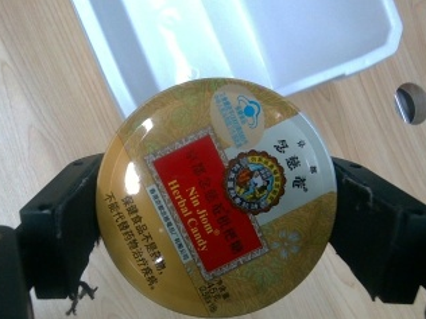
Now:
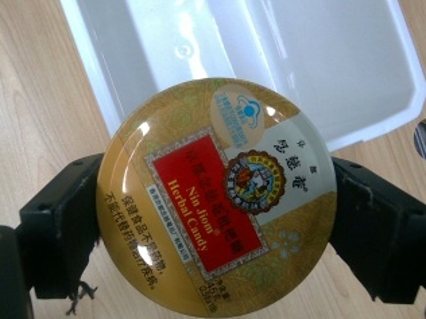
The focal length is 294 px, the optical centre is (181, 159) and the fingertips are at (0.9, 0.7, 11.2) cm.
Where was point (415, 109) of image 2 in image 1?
[393, 44]
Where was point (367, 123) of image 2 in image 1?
[347, 59]
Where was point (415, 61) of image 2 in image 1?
[390, 1]
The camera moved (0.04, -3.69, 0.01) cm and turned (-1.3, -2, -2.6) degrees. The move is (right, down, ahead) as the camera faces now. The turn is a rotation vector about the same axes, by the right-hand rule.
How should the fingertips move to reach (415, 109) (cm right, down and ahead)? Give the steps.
In image 1: (393, 44)
Lens distortion: small
With the camera's turn undone = (393, 44) rotated by (1.3, 2, 2.6) degrees = (416, 43)
Disparity in y = 43 − 109 = -66 px
Pixels from centre = 43 − 159 = -116 px
Depth = (focal length × move down − pixels from centre × move ahead) ÷ disparity = (294 × (-3.69) − (-116) × 0.01) ÷ (-66) = (-1084.86 − (-1.16)) ÷ (-66) = -1083.7 ÷ (-66) = 16.4 cm
Right of the camera = (x − centre x) × depth ÷ focal length = (415 − 181) × 16.4 ÷ 294 = 13.1 cm
Down from the camera = (y − centre y) × depth ÷ focal length = (109 − 159) × 16.4 ÷ 294 = -2.8 cm
From the fingertips = (right, down, depth) − fingertips = (13.1, -2.8, 16.4) − (0.9, 0.7, 11.2) = (12.2, -3.5, 5.2) cm
Between the fingers? no
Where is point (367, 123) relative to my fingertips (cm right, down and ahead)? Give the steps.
In image 1: (347, 59)
Lens distortion: small
With the camera's turn undone = (347, 59) rotated by (1.3, 2, 2.6) degrees = (367, 57)
Disparity in y = 57 − 123 = -66 px
Pixels from centre = 57 − 159 = -102 px
Depth = (focal length × move down − pixels from centre × move ahead) ÷ disparity = (294 × (-3.69) − (-102) × 0.01) ÷ (-66) = (-1084.86 − (-1.02)) ÷ (-66) = -1083.84 ÷ (-66) = 16.4 cm
Right of the camera ≈ 10.5 cm
Down from the camera ≈ -2.1 cm
From the fingertips = (right, down, depth) − fingertips = (10.5, -2.1, 16.4) − (0.9, 0.7, 11.2) = (9.6, -2.8, 5.2) cm
Between the fingers? no
